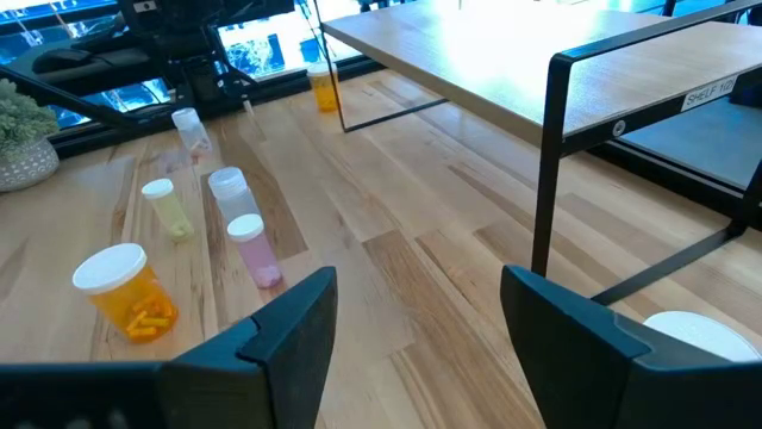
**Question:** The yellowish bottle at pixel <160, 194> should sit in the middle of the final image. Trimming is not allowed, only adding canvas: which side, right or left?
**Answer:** left

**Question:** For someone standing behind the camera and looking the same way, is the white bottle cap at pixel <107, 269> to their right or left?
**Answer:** left

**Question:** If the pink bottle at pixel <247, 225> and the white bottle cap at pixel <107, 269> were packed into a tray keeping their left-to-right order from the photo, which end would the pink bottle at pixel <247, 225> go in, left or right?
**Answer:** right

